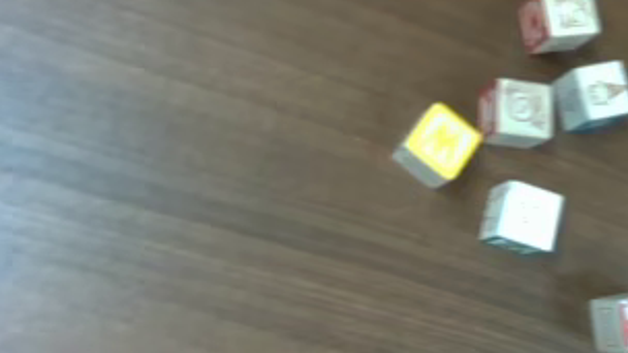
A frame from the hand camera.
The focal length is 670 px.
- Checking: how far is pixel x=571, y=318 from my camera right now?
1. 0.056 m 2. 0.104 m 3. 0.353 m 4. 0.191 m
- 3
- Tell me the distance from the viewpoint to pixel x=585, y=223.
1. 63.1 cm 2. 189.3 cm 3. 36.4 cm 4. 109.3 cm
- 3
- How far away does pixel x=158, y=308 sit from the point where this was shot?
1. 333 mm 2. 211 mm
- 1
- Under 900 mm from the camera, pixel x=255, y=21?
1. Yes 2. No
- 1
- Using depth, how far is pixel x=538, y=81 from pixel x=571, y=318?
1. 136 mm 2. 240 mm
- 1
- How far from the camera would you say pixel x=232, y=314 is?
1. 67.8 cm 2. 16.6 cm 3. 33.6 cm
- 3
